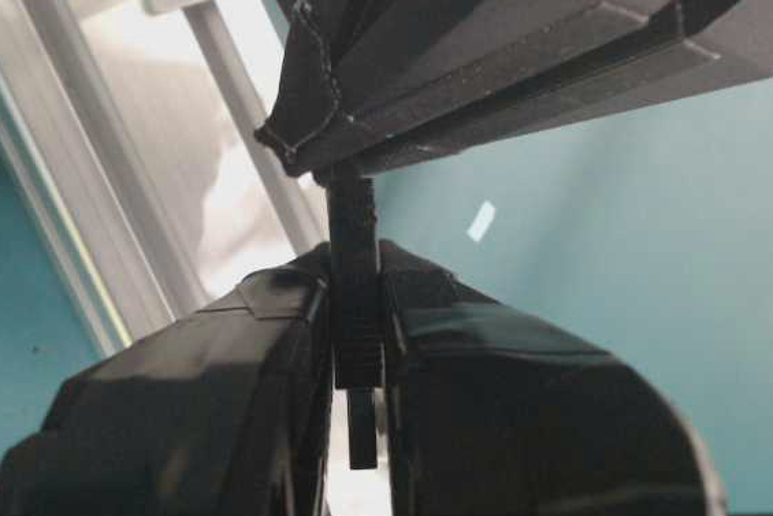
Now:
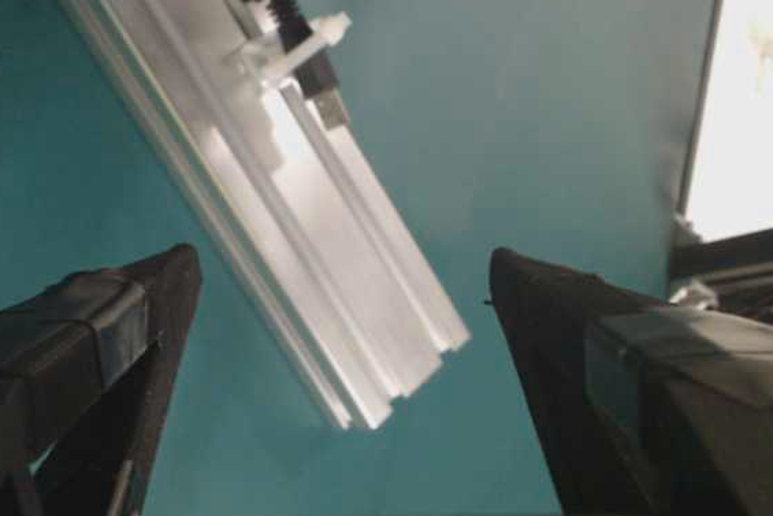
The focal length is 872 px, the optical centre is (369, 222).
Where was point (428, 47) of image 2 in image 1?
[634, 342]
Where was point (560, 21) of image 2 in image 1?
out of view
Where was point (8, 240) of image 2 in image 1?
out of view
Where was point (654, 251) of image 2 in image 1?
out of view
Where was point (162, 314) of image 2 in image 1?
on the gripper
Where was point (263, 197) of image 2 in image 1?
out of view
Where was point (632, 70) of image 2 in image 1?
out of view
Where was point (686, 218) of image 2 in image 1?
out of view
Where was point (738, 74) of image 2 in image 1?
out of view
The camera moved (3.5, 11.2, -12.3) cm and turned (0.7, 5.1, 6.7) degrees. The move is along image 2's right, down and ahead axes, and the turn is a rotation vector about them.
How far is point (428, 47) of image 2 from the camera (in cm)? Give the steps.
Same point in image 1: (634, 342)
Lens distortion: small
With the camera's turn undone = (634, 342) rotated by (-0.7, -5.1, -6.7) degrees = (564, 323)
Disparity in y = 323 - 47 = 276 px
Pixels from centre = 323 - 222 = 101 px
Depth = (focal length * move down - pixels from centre * move ahead) / disparity = (872 * 11.2 - 101 * (-12.3)) / 276 = (9766.4 - (-1242.3)) / 276 = 11008.7 / 276 = 39.9 cm
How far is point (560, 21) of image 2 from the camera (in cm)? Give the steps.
Same point in image 1: out of view, so can't triangulate
Depth by eye ≈ 45.4 cm
